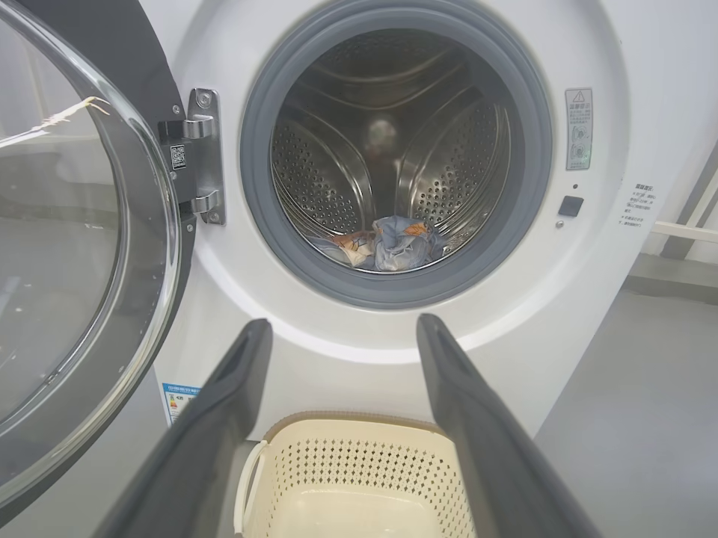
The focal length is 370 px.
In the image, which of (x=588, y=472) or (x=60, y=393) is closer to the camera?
(x=60, y=393)

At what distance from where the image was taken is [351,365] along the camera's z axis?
479mm

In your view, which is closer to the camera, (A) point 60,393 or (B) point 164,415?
(A) point 60,393

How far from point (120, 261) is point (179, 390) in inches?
12.26

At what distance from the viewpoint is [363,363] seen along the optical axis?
47.8 cm

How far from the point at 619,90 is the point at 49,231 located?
1.514ft

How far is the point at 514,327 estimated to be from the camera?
44.7cm

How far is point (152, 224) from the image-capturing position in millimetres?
241

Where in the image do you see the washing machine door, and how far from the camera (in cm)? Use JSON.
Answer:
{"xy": [10, 284], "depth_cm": 20.2}

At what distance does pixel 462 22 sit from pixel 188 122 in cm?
25.0

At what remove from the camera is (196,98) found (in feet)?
1.063

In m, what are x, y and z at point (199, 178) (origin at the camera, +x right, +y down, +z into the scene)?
(-0.154, -0.087, 0.346)

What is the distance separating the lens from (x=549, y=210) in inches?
15.41

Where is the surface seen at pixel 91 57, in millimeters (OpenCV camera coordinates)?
(-162, -128, 208)

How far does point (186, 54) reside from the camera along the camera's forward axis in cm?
29.8

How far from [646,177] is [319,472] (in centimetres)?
53.8

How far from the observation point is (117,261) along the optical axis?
26.6 cm
